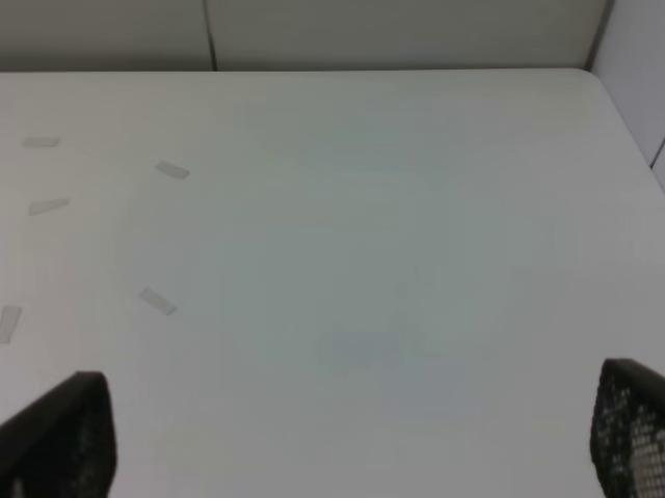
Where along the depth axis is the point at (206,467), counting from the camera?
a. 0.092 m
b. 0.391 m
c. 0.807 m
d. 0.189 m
b

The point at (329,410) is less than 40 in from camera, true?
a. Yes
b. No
a

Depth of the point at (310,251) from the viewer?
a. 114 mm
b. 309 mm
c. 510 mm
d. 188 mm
c

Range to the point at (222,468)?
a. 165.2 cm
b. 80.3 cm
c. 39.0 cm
c

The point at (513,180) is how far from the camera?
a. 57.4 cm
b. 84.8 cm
a

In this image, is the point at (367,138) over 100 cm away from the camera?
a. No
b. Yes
a

